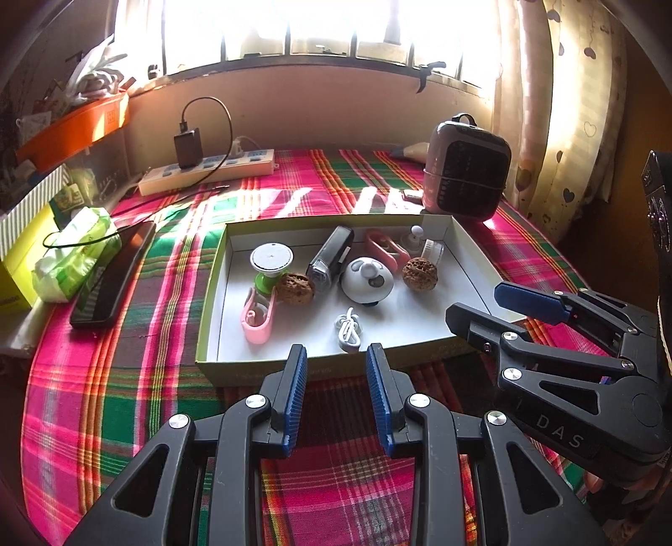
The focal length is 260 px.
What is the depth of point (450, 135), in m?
0.24
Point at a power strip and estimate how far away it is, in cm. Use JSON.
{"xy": [255, 164], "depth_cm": 36.8}
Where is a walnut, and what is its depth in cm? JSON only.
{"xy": [421, 274], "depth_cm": 20.8}
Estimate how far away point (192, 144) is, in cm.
33.5
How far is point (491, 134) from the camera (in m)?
0.24
